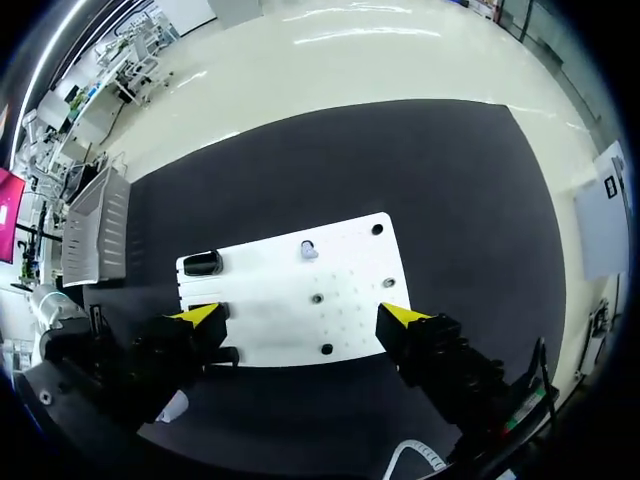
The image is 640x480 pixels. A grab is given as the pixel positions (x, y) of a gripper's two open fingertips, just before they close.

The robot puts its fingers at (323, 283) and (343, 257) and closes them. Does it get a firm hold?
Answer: No

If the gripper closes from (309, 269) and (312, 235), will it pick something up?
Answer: Yes

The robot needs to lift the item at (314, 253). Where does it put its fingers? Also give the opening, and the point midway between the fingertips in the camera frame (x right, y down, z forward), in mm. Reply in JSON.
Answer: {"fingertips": [[302, 266], [321, 241]], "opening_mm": 35, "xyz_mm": [4, 22, 229]}

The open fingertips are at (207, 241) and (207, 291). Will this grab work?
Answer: Yes

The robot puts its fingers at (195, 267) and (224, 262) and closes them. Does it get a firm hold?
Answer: No

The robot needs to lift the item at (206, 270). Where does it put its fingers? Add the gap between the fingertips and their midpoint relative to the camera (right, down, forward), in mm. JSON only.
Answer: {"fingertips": [[208, 247], [210, 284]], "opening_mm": 48, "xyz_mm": [-126, 41, 249]}

